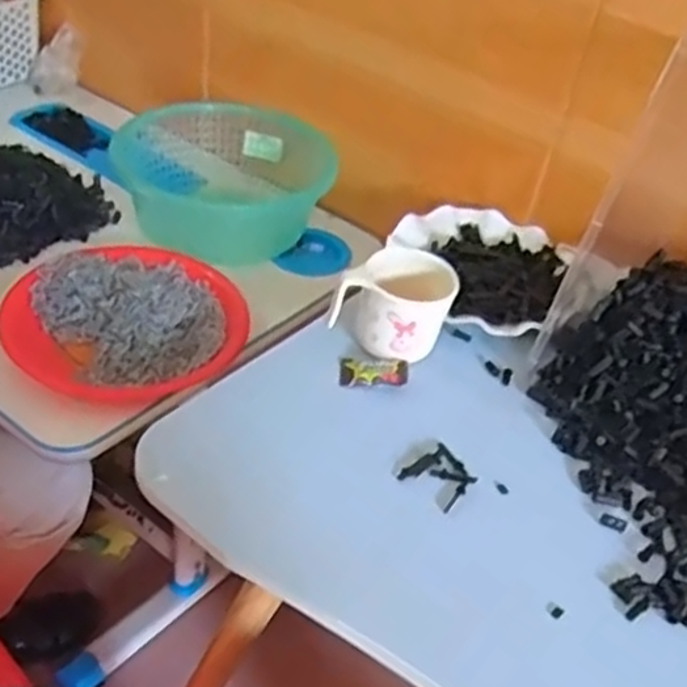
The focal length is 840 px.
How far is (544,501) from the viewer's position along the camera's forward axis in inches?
24.98

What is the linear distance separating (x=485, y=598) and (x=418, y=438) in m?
0.144

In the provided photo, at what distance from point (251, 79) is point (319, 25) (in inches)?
4.33

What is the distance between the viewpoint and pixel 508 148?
899mm

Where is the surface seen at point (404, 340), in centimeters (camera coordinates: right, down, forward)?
(4.9, -0.1, 70.3)

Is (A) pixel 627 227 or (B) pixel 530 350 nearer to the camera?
(B) pixel 530 350

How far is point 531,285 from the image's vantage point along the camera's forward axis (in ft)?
2.642

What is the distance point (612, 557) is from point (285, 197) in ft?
1.704

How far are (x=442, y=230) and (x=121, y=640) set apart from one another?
2.706ft

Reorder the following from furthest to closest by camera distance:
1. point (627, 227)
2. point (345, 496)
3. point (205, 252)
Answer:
point (205, 252) > point (627, 227) > point (345, 496)

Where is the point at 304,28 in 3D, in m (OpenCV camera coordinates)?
(-0.050, -0.370, 1.052)

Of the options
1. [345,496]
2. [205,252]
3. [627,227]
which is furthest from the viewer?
[205,252]

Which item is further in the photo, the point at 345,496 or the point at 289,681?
the point at 289,681

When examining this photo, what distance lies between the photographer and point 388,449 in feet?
2.115

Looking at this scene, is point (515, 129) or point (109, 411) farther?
point (515, 129)

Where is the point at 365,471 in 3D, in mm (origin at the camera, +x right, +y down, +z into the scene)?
(16, 97, 625)

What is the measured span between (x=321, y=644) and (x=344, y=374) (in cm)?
70.1

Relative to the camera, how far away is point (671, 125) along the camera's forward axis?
2.445 feet

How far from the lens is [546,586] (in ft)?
1.878

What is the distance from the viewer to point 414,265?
0.729 m

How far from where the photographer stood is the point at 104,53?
1229mm

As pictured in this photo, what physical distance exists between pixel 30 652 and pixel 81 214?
2.329ft

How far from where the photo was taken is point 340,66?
102.9 centimetres
